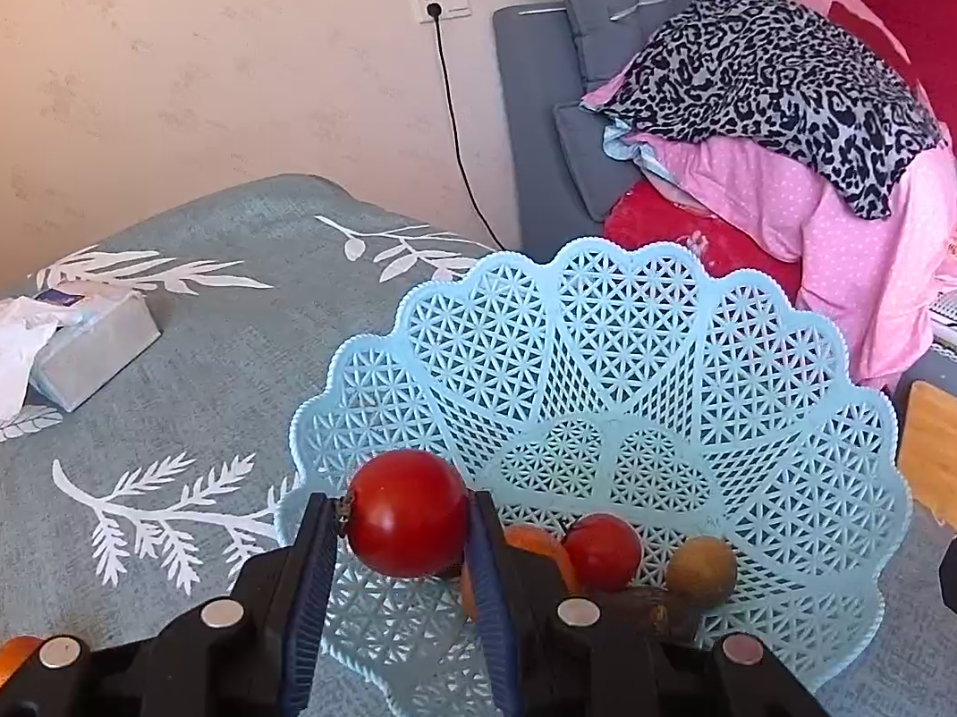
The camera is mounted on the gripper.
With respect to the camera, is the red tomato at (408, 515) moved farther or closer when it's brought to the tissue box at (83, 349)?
farther

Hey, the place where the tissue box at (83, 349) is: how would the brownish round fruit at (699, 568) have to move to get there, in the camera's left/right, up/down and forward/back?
left by 30 cm / up by 8 cm / forward by 17 cm

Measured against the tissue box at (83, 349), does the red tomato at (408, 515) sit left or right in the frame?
right

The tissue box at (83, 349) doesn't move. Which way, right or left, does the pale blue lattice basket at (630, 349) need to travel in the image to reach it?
left

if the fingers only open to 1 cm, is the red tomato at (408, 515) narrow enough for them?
no

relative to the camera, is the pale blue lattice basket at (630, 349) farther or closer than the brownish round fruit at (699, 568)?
farther

